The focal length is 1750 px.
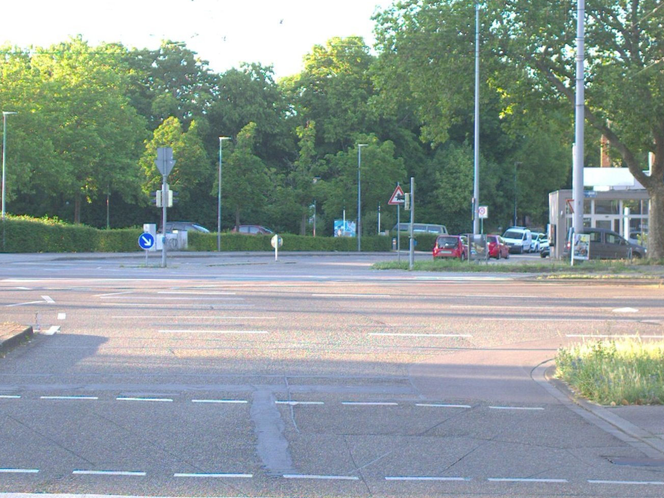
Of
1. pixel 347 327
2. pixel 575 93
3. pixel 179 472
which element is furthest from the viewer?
pixel 575 93

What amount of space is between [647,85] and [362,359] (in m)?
44.2

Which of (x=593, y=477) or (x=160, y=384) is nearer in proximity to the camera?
(x=593, y=477)

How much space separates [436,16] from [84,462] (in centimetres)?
5543

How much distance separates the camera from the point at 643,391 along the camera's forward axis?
16.9 meters

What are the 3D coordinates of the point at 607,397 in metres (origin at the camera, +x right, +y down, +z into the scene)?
(2.67, 1.43, 17.02)

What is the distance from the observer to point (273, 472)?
1173 cm

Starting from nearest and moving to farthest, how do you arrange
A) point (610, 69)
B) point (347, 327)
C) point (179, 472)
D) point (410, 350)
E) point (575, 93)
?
point (179, 472) < point (410, 350) < point (347, 327) < point (610, 69) < point (575, 93)

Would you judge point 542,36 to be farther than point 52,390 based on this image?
Yes

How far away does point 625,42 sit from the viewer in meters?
68.7

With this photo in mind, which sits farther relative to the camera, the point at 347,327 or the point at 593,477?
the point at 347,327

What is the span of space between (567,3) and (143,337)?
4395 cm

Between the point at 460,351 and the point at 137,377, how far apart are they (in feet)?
20.5

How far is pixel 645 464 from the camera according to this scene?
12897mm

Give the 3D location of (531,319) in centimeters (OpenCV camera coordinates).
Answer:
(325, 115, 2864)

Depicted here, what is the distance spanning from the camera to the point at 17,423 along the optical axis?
45.6ft

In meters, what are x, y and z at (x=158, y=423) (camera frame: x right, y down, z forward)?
(-1.41, 1.41, 14.21)

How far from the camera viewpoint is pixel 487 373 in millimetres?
19839

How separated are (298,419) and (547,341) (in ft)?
34.1

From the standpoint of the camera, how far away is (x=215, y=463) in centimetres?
1211

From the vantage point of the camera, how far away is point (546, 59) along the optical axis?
230 ft

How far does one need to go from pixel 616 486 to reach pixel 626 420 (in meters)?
4.16

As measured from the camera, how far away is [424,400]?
16.7 metres
